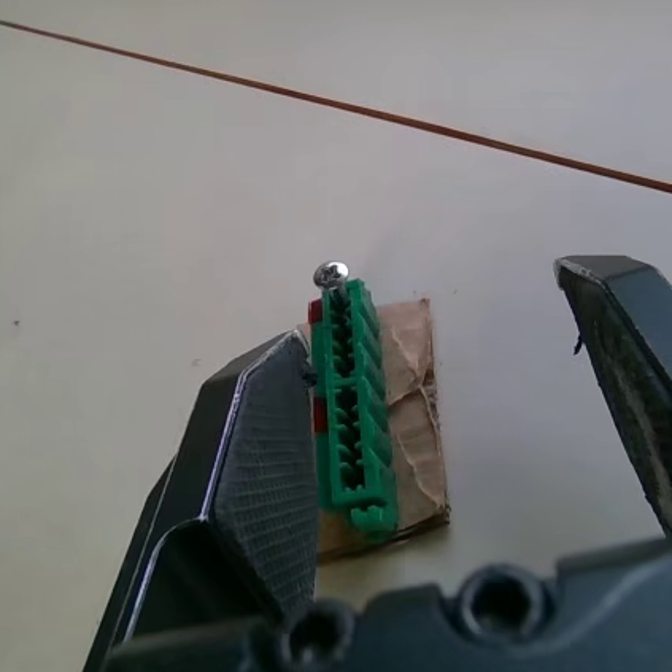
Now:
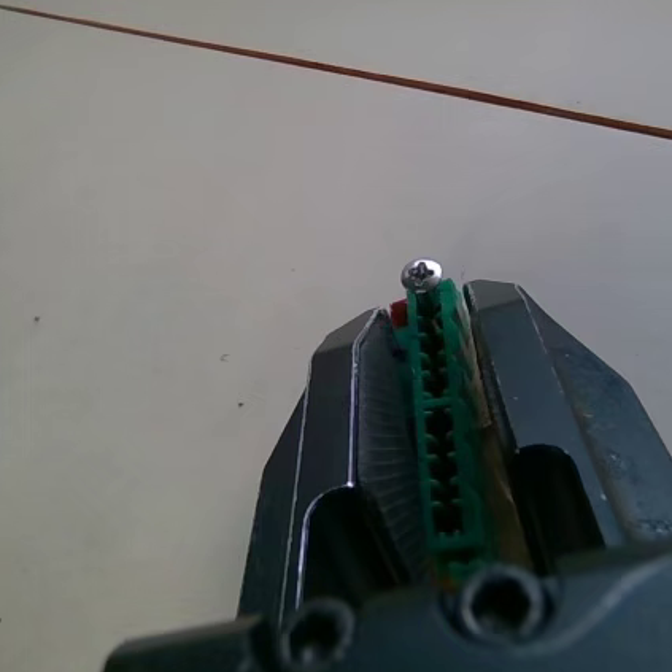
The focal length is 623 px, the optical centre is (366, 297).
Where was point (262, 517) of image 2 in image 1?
on the gripper
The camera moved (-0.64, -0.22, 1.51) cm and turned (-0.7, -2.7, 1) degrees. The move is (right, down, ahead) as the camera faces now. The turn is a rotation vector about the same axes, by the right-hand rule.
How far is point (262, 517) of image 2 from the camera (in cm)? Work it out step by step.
Match in image 1: it moves with the camera, so can't triangulate
Estimated depth ~ 6.8 cm
